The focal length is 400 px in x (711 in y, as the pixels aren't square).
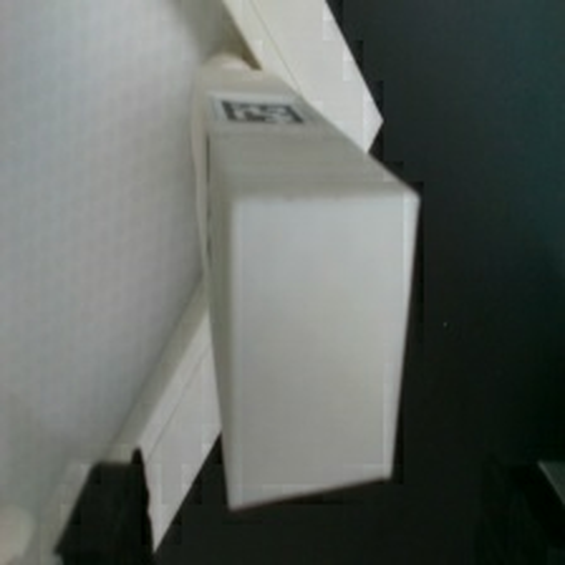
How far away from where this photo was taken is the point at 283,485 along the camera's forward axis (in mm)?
69

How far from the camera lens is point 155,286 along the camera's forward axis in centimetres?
18.9

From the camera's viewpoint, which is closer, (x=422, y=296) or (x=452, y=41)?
(x=452, y=41)

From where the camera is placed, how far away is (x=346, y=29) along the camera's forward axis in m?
0.191

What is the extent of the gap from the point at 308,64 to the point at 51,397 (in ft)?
0.480

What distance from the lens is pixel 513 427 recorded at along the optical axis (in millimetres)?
276

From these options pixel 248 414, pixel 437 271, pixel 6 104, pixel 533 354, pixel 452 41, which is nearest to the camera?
pixel 248 414

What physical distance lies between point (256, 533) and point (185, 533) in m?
0.042

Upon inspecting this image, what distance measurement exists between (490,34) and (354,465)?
0.191m

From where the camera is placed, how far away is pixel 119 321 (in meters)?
0.188

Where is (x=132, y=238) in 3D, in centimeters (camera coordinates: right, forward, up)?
(-7.0, 18.1, 1.0)

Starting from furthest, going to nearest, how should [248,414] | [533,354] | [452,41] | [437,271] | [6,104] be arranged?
[533,354] → [437,271] → [452,41] → [6,104] → [248,414]

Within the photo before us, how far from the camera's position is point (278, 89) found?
131 millimetres

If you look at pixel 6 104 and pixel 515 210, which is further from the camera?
pixel 515 210

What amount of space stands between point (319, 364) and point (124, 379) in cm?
15.5

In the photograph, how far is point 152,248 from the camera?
7.27 inches

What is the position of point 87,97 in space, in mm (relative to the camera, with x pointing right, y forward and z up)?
(-82, 165, 42)

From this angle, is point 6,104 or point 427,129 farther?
point 427,129

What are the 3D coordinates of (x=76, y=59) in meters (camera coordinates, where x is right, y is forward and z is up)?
(-0.084, 0.161, 0.050)

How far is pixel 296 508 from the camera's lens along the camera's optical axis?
24.6 cm

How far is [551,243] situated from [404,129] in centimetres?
11.6

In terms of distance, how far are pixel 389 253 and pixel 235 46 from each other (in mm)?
125

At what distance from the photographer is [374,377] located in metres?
0.069
